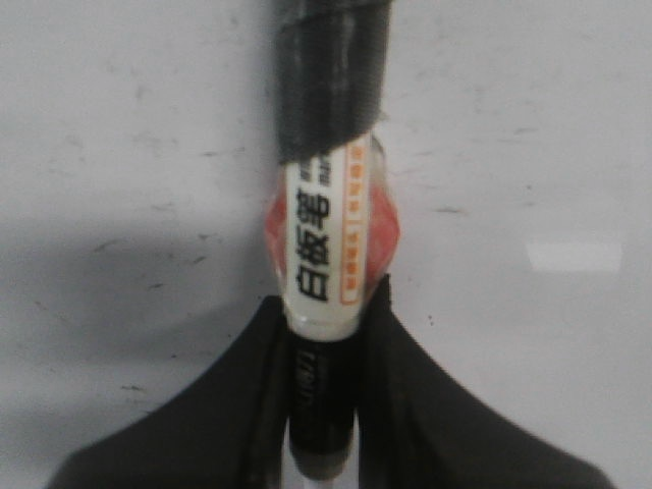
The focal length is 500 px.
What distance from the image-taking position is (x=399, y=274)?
0.133 m

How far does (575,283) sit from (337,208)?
0.079m

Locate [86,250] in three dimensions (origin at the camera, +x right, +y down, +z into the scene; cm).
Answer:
(-6.3, 0.7, 13.1)

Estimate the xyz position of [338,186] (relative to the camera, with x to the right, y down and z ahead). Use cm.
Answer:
(0.2, -0.6, 9.1)

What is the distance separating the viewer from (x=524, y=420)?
0.167 meters

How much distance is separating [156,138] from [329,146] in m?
0.048

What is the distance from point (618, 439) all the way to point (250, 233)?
5.64 inches

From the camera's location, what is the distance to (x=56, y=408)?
6.53 inches

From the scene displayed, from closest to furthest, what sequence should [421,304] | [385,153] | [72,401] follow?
[385,153] < [421,304] < [72,401]

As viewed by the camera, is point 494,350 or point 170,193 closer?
point 170,193

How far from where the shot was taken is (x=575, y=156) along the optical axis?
0.113 meters

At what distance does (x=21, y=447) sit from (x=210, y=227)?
0.122m

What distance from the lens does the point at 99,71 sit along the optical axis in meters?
0.106

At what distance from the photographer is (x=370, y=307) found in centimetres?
10.7

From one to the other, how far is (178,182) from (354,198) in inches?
1.99

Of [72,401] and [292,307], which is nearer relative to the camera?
[292,307]

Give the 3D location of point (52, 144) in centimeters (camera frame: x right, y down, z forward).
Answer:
(-6.2, -1.8, 11.4)

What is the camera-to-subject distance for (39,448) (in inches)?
7.00

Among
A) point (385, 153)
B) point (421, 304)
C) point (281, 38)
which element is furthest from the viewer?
point (421, 304)

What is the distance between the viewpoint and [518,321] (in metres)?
0.143

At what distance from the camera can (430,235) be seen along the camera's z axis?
125mm

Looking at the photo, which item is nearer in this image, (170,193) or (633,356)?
(170,193)

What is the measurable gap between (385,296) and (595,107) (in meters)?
0.060
